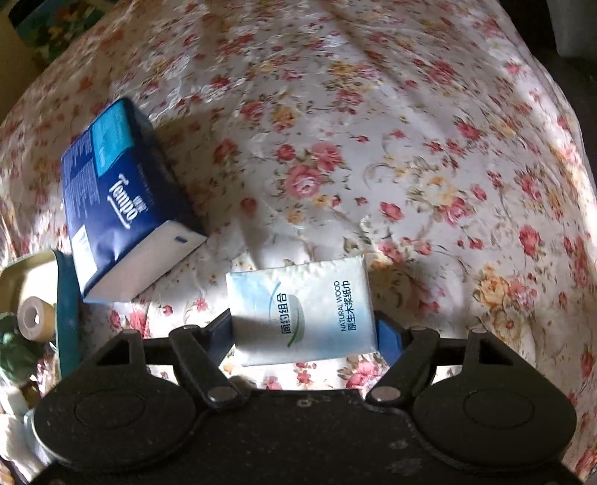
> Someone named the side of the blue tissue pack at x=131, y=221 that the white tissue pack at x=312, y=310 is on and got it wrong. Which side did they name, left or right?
Left
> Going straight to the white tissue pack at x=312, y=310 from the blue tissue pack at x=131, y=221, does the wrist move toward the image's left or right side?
Right
